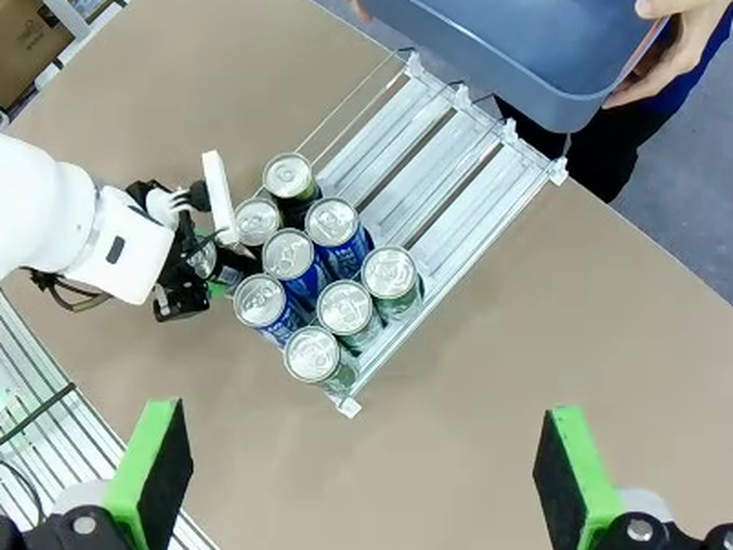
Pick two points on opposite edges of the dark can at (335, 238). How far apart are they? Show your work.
True span ≈ 4.5 cm
Opposite edges: (319, 249), (359, 224)
Span in the image = sqrt((359 - 319)^2 + (249 - 224)^2) = 47 px
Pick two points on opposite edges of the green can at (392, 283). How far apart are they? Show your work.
True span ≈ 4.7 cm
Opposite edges: (372, 295), (417, 271)
Span in the image = sqrt((417 - 372)^2 + (295 - 271)^2) = 51 px
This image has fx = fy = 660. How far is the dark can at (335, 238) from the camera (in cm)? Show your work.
Depth = focal length * true span / span in the image = 660 * 4.5 / 47 = 63.2 cm
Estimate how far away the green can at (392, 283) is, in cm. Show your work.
Depth = focal length * true span / span in the image = 660 * 4.7 / 51 = 60.8 cm
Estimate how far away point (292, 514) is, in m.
0.68
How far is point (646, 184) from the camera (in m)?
1.65
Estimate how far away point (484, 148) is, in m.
0.78
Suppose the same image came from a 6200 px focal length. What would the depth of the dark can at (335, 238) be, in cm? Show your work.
Depth = focal length * true span / span in the image = 6200 * 4.5 / 47 = 593.6 cm
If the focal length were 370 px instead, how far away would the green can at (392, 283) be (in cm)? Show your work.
Depth = focal length * true span / span in the image = 370 * 4.7 / 51 = 34.1 cm
